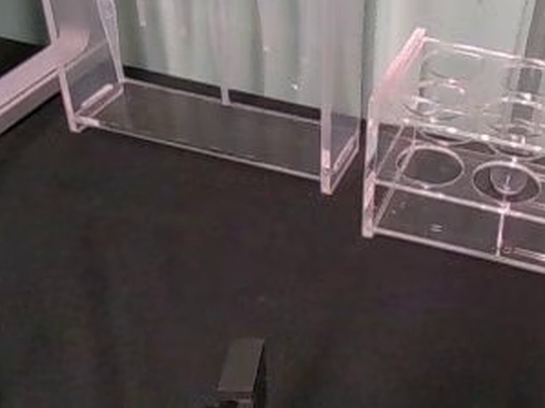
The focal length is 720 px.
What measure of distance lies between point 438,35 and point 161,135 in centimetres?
15.7

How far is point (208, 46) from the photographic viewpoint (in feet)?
1.390

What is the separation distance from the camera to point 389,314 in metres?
0.294

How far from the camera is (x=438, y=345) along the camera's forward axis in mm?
281

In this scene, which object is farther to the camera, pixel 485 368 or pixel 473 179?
pixel 473 179

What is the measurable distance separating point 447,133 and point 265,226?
10.9cm

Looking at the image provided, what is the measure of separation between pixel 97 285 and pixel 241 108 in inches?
5.58

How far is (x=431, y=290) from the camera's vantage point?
0.993ft

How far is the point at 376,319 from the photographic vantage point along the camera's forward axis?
0.959 feet

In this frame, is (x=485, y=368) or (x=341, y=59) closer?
(x=485, y=368)

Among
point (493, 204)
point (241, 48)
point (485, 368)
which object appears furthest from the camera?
point (241, 48)

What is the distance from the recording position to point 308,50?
0.396 meters

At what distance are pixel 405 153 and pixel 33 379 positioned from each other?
19.3 cm

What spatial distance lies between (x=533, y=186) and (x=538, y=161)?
0.068 ft

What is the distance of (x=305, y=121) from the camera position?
0.400 metres

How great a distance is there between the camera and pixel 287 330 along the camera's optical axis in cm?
29.1

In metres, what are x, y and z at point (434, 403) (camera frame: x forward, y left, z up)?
(0.261, -0.059, -0.072)

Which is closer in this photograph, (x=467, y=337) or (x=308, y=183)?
(x=467, y=337)

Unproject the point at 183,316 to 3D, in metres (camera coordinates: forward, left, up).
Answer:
(0.300, 0.034, -0.044)

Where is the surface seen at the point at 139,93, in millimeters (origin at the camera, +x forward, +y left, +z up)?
(426, 76, 64)

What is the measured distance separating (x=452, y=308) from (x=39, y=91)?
26.4 centimetres

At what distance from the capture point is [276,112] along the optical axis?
1.361 feet

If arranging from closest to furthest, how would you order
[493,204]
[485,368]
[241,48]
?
[485,368], [493,204], [241,48]
